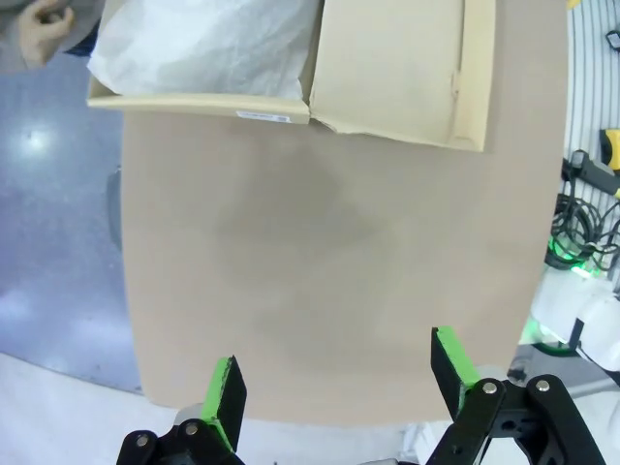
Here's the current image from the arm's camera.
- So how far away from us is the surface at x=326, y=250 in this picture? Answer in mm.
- About 435 mm.
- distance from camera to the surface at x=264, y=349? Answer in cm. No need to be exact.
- Approximately 47 cm.
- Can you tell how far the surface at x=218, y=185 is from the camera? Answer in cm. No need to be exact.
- Depth: 41 cm.
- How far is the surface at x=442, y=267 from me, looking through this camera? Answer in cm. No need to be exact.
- Estimated at 45 cm.
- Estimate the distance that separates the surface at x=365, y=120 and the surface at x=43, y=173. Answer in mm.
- Best guess: 1619 mm.
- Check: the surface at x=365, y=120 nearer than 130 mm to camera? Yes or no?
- No
